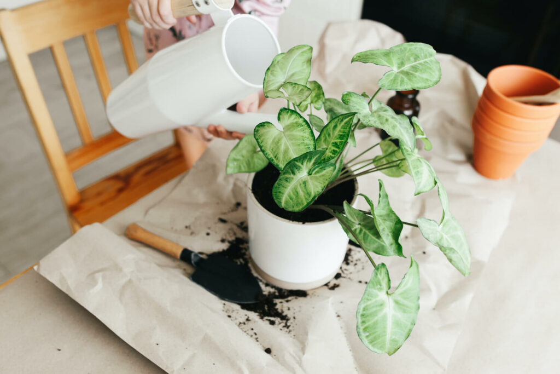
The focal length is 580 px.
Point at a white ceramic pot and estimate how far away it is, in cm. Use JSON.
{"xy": [294, 247], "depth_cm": 74.2}
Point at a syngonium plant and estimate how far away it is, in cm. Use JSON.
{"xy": [334, 168], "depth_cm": 59.1}
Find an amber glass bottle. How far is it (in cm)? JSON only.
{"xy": [403, 107], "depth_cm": 102.0}
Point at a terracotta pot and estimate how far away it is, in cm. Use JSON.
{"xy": [498, 154], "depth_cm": 95.6}
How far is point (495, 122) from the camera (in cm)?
92.2
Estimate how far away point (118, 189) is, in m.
1.161
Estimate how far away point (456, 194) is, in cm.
96.7
